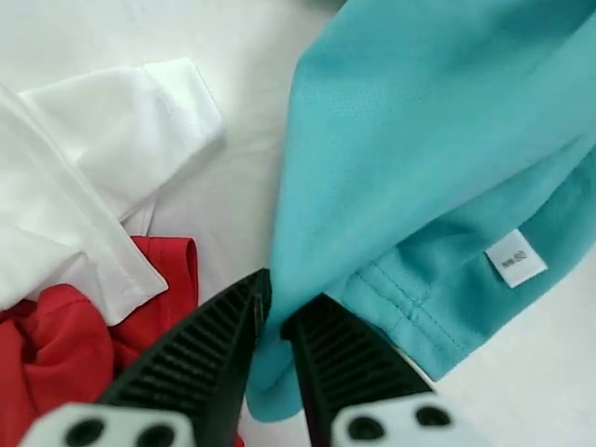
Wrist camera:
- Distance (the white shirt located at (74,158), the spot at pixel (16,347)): 3.0 inches
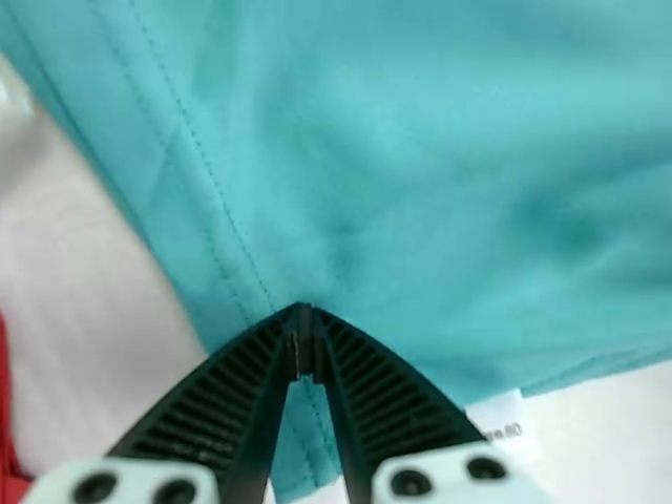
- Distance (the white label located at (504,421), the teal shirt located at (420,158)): 3.0 inches
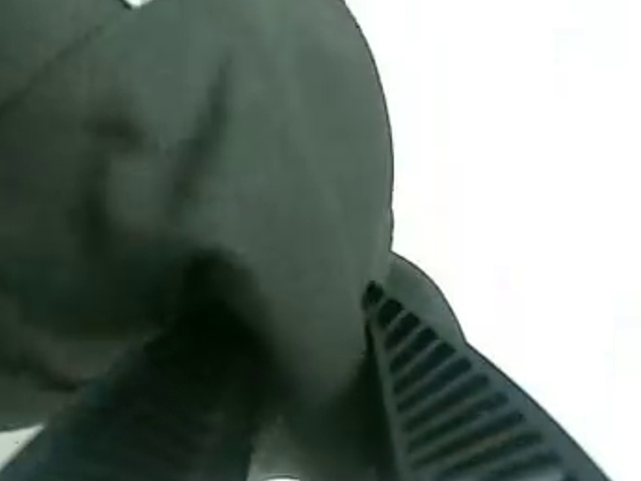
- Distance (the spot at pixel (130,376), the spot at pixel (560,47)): 9.6 inches
